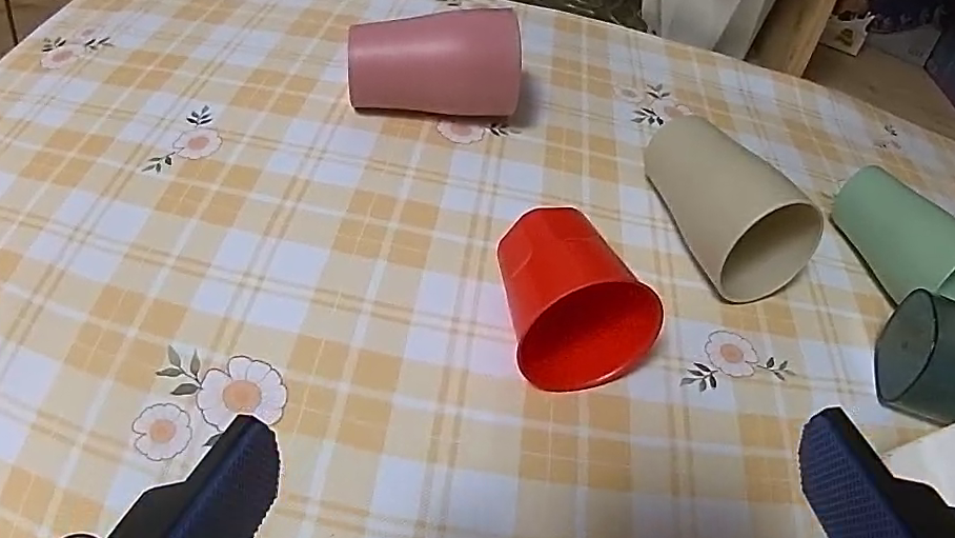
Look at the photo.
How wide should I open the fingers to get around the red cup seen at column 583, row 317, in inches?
About 2.3 in
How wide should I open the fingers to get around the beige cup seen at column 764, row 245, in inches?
About 2.5 in
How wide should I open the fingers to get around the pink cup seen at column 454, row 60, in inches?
About 2.4 in
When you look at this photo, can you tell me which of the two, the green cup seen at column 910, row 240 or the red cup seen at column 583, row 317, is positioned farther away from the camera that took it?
The green cup
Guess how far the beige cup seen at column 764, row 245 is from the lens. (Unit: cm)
About 37.0 cm
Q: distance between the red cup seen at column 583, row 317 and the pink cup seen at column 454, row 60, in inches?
About 6.9 in
